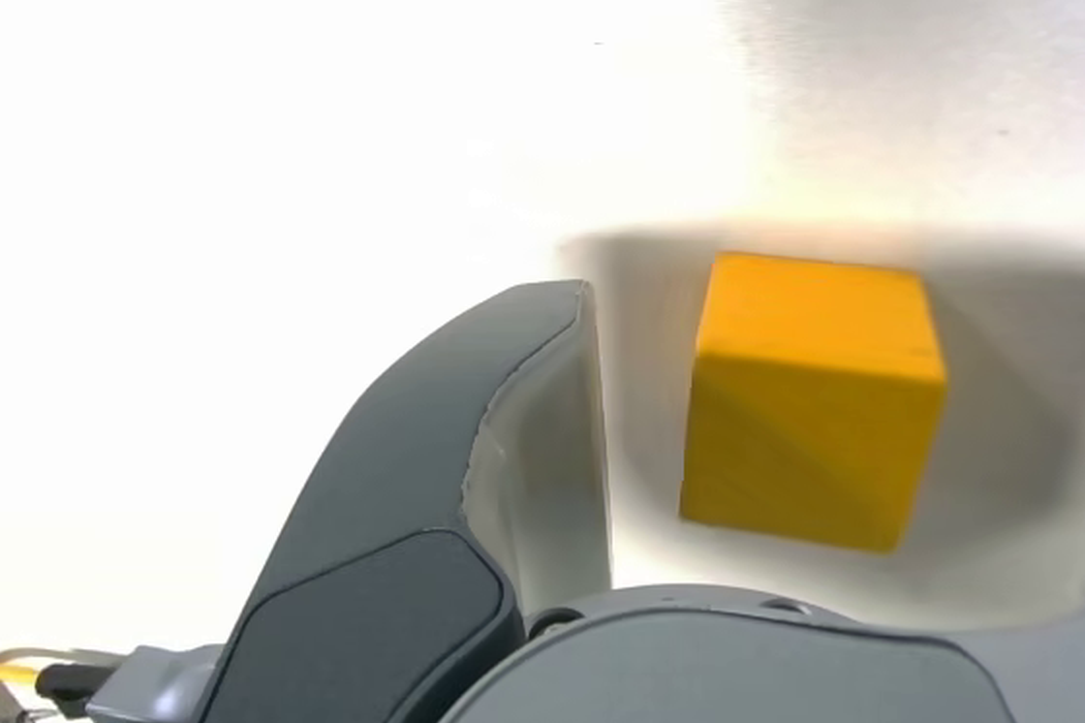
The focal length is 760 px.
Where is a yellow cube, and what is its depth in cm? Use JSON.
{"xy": [814, 398], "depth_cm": 12.3}
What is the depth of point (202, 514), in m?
0.253
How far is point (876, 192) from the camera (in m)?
0.145
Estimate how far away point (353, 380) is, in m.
0.204
